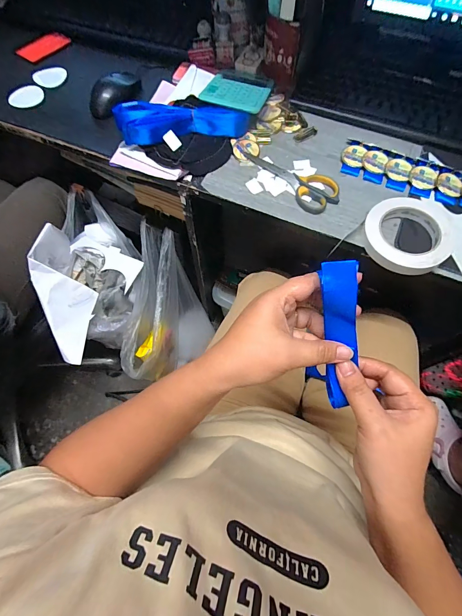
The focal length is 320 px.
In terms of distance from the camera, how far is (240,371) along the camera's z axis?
25.2 centimetres

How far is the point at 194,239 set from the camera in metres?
0.613

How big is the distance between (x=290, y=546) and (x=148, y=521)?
0.342ft

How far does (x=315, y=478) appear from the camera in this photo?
345 mm

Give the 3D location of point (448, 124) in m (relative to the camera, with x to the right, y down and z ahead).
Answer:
(0.352, -0.296, 0.511)

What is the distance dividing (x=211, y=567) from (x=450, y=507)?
935mm

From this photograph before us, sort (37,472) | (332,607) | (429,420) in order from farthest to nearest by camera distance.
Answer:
1. (37,472)
2. (429,420)
3. (332,607)

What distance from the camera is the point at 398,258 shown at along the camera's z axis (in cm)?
41.8

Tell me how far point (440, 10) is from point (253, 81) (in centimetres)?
30.4

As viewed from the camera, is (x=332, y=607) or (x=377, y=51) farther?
(x=377, y=51)

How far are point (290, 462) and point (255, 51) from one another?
27.77 inches

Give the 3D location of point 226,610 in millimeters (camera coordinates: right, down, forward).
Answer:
(-2, 174, 182)

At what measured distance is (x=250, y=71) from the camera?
23.55 inches

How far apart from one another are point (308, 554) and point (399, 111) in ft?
2.068

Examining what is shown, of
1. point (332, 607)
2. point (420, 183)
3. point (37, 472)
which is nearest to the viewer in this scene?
point (332, 607)

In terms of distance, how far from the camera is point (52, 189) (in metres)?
0.675

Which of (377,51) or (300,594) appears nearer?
(300,594)

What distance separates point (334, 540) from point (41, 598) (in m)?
0.197

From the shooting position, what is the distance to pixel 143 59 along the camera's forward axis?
61.6 cm

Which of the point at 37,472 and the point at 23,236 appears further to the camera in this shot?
the point at 23,236

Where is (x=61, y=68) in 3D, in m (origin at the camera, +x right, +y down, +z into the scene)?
(-0.321, -0.456, 0.602)

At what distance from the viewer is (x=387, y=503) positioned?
0.796 ft

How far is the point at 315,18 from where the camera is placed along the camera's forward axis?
495mm
